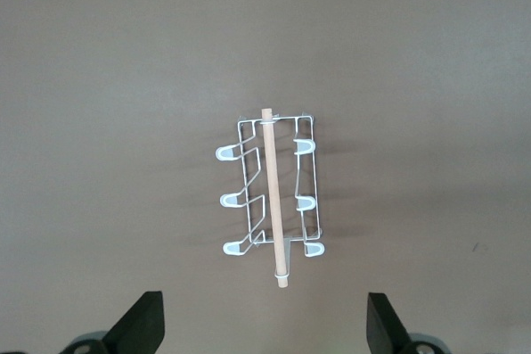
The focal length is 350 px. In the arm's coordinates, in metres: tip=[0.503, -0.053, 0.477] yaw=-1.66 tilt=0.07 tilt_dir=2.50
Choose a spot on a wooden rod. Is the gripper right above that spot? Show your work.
Wooden rod: pixel (267, 112)
Where the gripper would land: (291, 178)
Offset right in the picture ≈ -0.024 m
Offset up in the picture ≈ 0.110 m
Picture right, in the arm's axes = (cos(yaw), sin(yaw)) = (cos(-1.66), sin(-1.66)) = (-0.089, -0.996)
Picture up, in the arm's axes = (-sin(yaw), cos(yaw)) = (0.996, -0.089)
Move = offset right · picture right + offset up · picture up = -0.024 · (-0.089, -0.996) + 0.110 · (0.996, -0.089) = (0.112, 0.014) m
New position = tip + move = (0.503, -0.053) + (0.112, 0.014) = (0.615, -0.039) m
Distance to move = √(0.112² + 0.014²) = 0.113 m
Lined up (within 0.02 m)? 0.113 ≥ 0.02, so no
